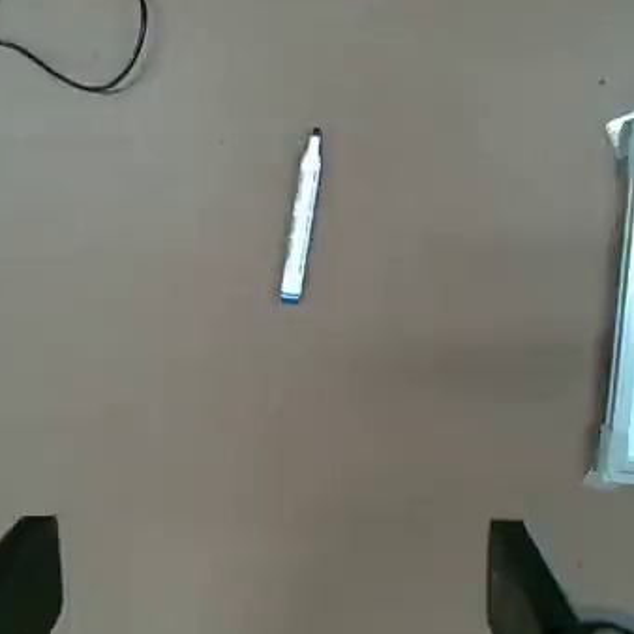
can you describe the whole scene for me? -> the camera looks down at a plain brownish-grey surface with a white and blue marker lying near the upper middle. a thin black cable curves in at the top left, and a pale object with clear-looking edges is partly cut off on the right. two dark gripper fingers show at the bottom corners.
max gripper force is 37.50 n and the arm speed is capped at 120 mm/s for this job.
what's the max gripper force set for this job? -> 37.50 n
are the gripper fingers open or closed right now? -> they're open, with a wide gap between them.
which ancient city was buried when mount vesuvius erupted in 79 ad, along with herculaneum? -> pompeii
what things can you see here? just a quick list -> a marker, a black cable, a pale clear-edged object, two dark gripper fingers
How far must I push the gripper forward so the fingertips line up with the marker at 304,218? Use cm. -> around 41.8 cm
